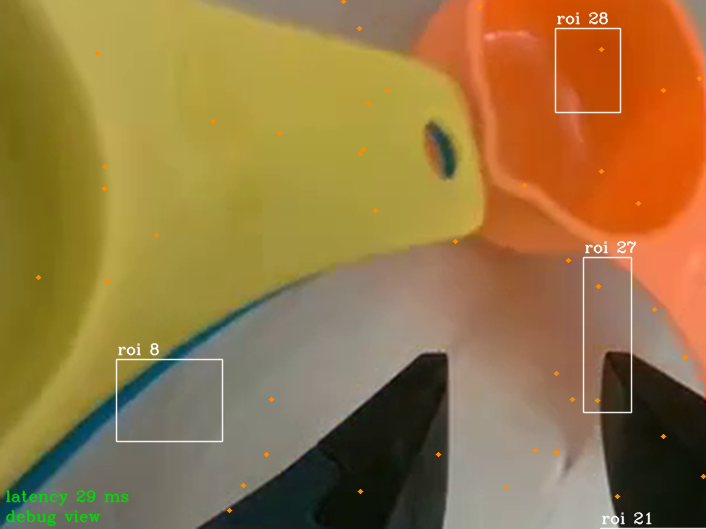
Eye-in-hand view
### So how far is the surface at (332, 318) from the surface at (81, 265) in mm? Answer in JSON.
{"value_mm": 76}

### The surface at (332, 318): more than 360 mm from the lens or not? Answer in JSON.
{"value": false}

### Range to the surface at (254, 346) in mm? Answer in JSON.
{"value_mm": 150}

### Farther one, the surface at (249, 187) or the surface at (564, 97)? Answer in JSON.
{"value": "surface at (564, 97)"}

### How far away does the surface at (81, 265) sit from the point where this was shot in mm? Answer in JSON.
{"value_mm": 88}

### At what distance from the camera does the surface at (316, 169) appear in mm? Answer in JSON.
{"value_mm": 101}

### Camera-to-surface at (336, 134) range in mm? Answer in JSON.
{"value_mm": 104}

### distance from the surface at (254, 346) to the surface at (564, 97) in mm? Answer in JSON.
{"value_mm": 104}

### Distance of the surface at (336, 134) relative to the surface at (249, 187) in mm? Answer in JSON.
{"value_mm": 16}

